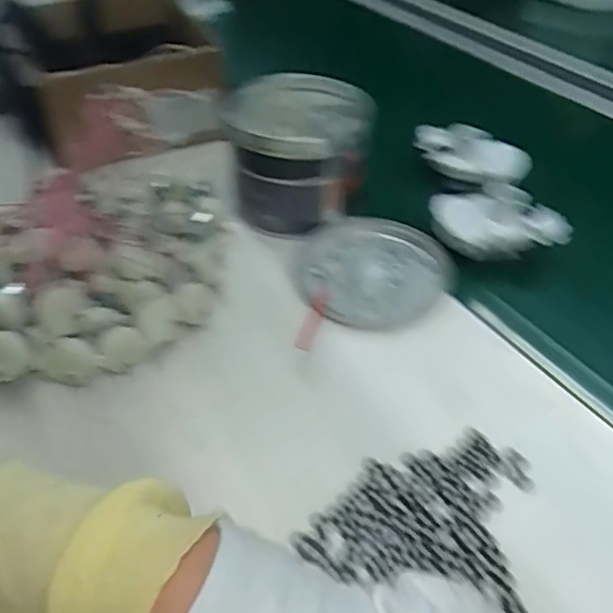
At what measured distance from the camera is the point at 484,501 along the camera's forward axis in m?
0.35

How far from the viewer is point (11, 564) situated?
21.2 centimetres

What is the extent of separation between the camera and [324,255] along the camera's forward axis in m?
0.51

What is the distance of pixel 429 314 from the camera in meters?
0.46

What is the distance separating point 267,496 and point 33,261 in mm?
248

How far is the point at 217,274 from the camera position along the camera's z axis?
0.49 m

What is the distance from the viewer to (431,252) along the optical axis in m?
0.52

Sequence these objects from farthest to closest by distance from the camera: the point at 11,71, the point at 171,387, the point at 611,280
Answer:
the point at 611,280, the point at 11,71, the point at 171,387

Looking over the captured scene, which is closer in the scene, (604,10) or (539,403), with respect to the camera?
(539,403)

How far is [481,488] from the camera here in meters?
0.36

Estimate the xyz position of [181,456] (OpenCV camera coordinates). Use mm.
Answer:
(-87, 104, 394)

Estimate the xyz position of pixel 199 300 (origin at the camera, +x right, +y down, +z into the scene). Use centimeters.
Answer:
(-8.3, -0.5, 44.6)

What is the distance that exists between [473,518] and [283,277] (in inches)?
9.16

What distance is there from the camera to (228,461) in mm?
404

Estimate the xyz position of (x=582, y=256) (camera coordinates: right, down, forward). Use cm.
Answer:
(42.2, -7.6, 87.2)

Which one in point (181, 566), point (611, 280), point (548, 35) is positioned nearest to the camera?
point (181, 566)

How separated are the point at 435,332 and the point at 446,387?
0.04 meters

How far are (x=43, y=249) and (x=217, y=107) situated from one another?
23.5cm

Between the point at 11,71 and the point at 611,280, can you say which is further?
the point at 611,280

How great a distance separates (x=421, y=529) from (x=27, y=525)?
0.22 m

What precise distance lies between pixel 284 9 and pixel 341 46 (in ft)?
0.46

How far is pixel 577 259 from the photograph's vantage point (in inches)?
34.24

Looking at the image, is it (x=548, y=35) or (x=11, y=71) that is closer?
(x=11, y=71)
